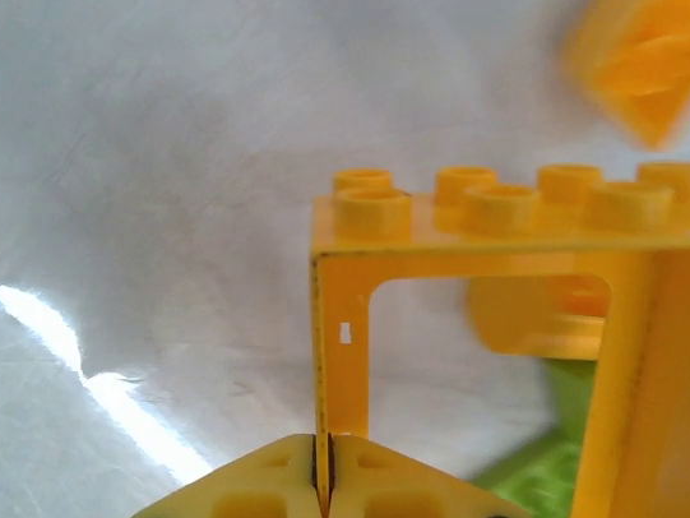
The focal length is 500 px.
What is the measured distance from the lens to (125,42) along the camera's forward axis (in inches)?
4.18

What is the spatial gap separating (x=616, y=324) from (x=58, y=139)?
13.4 centimetres

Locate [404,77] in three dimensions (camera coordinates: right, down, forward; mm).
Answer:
(15, -46, 129)

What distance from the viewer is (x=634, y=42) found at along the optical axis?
0.412ft

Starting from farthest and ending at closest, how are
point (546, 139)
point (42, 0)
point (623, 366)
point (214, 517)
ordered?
point (546, 139), point (623, 366), point (42, 0), point (214, 517)

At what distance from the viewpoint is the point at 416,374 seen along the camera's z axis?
151 mm

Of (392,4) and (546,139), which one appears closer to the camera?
(392,4)

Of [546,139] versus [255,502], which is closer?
[255,502]

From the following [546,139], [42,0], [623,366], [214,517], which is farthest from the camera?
[546,139]

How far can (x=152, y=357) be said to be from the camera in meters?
0.123

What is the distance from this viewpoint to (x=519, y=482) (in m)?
0.163

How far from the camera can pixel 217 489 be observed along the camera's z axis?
68 millimetres

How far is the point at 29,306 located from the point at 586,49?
0.151 m

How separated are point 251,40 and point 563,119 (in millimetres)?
91

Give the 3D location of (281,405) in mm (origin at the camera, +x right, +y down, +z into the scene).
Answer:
(-18, 41, 138)

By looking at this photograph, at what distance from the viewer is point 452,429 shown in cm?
16.1

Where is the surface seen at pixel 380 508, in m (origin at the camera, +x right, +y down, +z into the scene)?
(0.005, 0.034, 0.068)

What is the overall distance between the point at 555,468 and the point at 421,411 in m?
0.052

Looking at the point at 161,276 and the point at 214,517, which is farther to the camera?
the point at 161,276

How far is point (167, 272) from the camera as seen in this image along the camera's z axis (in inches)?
4.71

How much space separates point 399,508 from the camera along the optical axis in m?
0.068

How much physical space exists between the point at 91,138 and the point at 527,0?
115 mm

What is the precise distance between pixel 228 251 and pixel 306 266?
21 mm
